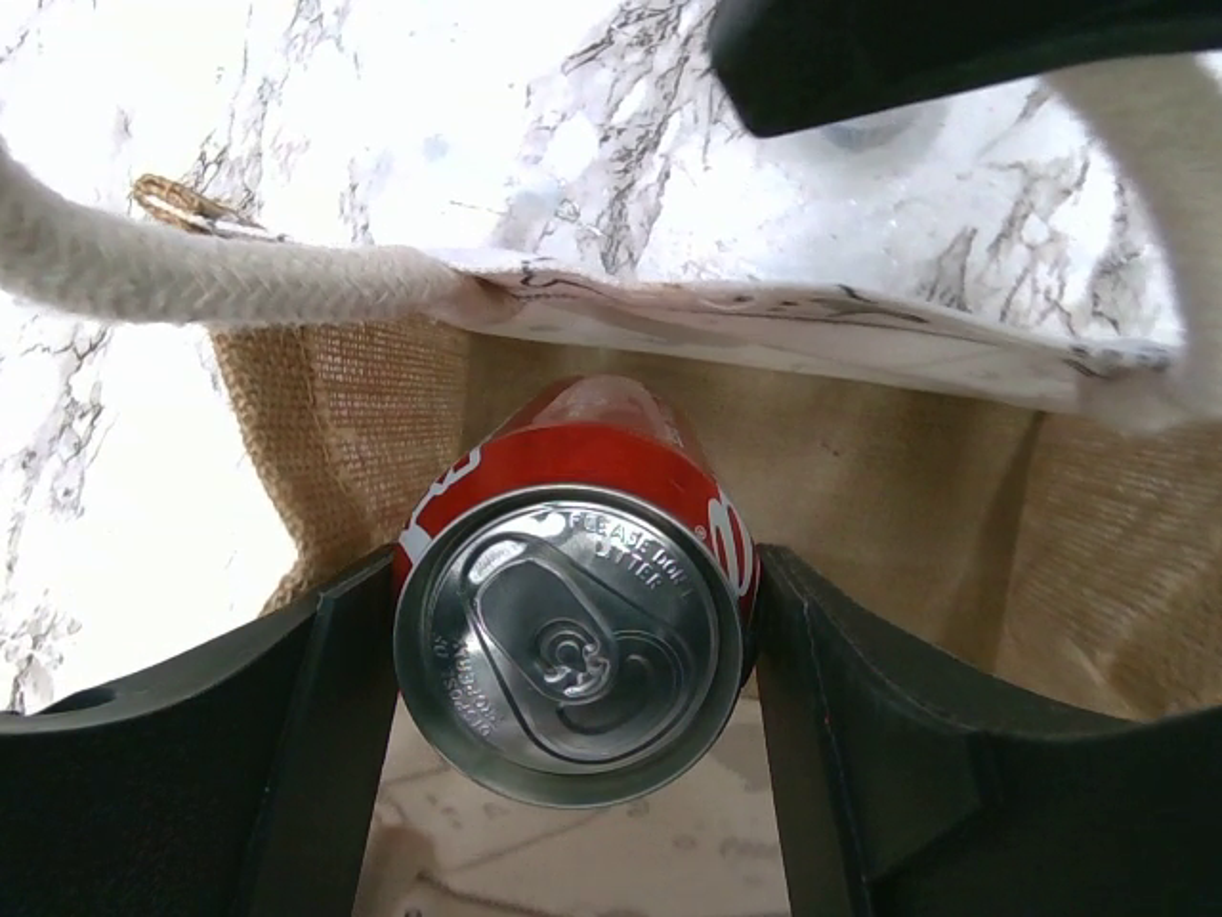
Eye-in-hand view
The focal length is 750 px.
- the red can at <579, 564> camera depth: 4 inches
